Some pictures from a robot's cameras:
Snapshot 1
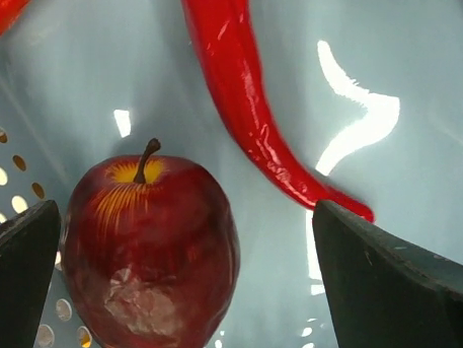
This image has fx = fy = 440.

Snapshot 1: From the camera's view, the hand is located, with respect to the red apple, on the right.
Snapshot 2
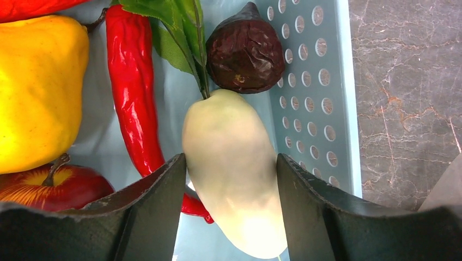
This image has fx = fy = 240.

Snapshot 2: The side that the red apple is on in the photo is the left.
